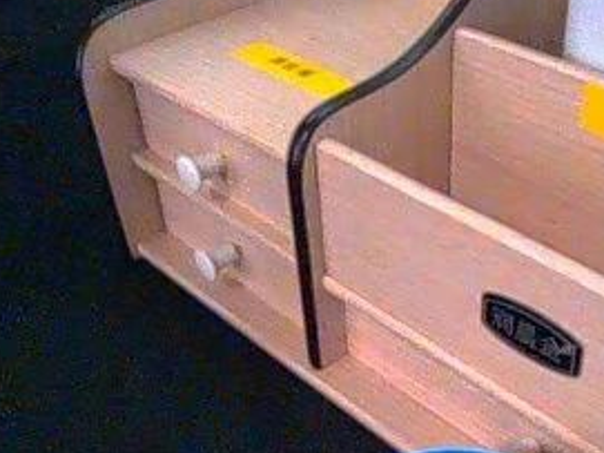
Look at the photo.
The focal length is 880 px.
* **farthest of point column 549, row 235 and point column 163, row 317:** Point column 163, row 317
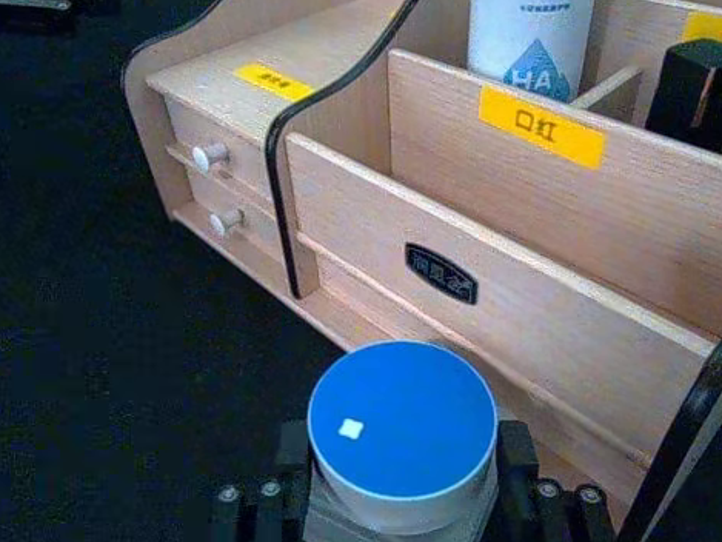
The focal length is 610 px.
* **farthest of the jar at column 404, row 491 and point column 77, row 157:** Point column 77, row 157
